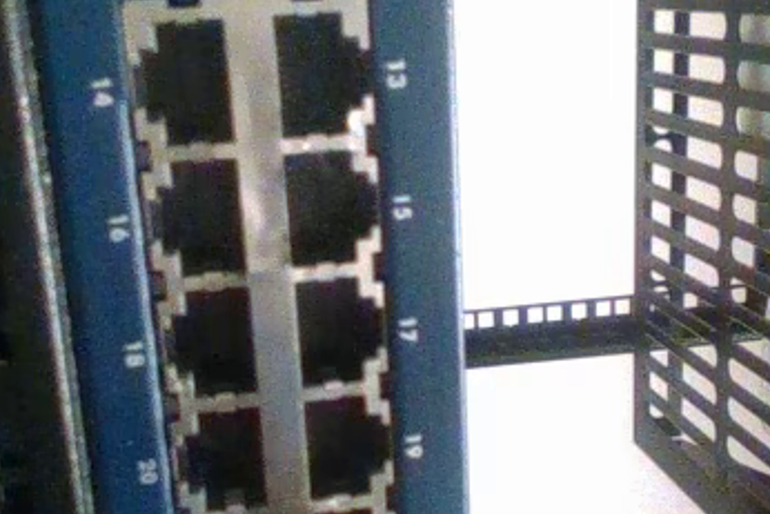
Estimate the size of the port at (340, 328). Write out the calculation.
Actual size ≈ 1.2 cm
Edges: (336, 279), (345, 381)
Size in the image = √((345 - 336)² + (381 - 279)²) = 102 px
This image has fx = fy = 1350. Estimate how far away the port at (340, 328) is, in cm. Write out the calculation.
Depth = focal length × actual size / size in the image = 1350 × 1.2 / 102 = 15.9 cm
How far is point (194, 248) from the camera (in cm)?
15.0
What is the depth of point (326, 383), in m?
0.16
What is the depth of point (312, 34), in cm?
14.4
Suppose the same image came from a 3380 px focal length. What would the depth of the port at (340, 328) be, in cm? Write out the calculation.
Depth = focal length × actual size / size in the image = 3380 × 1.2 / 102 = 39.8 cm
